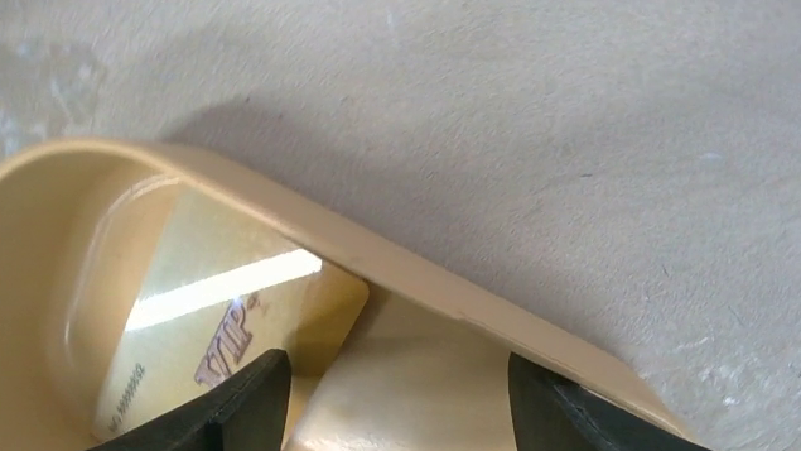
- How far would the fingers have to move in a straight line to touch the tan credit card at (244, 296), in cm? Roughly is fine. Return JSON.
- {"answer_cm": 5}
